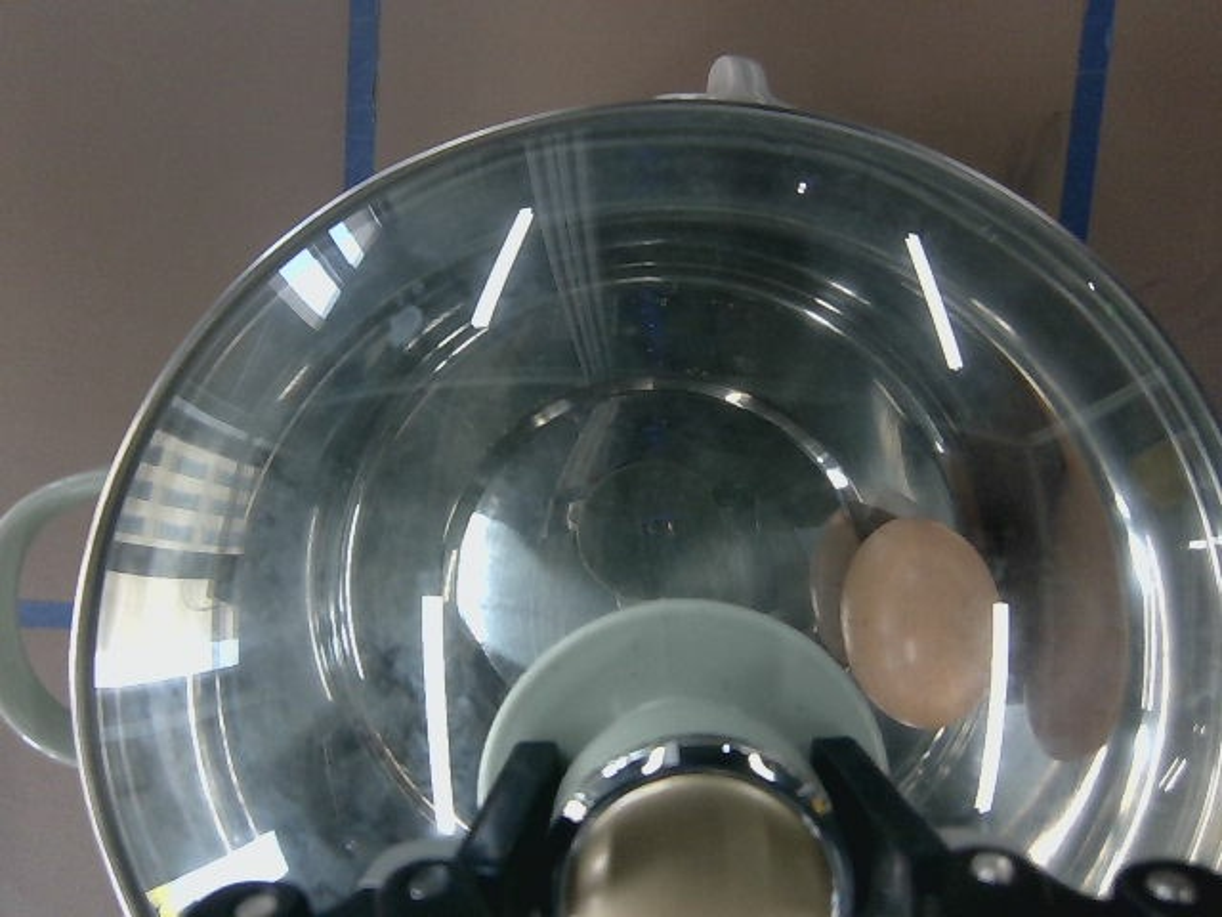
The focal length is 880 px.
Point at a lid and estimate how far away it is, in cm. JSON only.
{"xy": [600, 362], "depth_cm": 24.1}
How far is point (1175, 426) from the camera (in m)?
0.171
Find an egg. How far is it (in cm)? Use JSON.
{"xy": [919, 597], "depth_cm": 23.6}
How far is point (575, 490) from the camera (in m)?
0.258
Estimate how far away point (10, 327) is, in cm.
30.8
